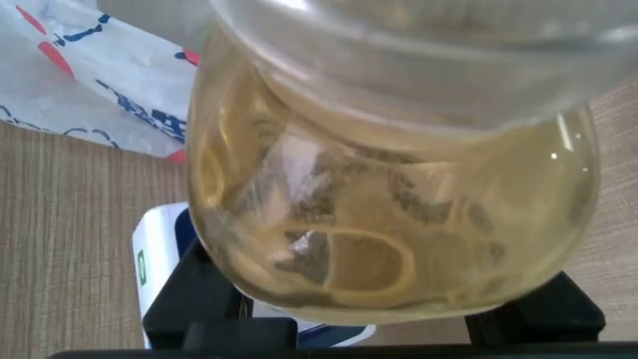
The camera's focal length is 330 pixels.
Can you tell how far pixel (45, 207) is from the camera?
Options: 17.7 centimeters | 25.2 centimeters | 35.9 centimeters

17.7 centimeters

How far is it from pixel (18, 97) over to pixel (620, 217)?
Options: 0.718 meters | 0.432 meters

0.432 meters

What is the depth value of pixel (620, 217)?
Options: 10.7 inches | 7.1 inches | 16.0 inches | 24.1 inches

10.7 inches

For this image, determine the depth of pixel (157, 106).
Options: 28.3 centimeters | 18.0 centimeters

18.0 centimeters

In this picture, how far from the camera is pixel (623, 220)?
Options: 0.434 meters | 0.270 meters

0.270 meters

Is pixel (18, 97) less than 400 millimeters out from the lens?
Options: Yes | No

Yes

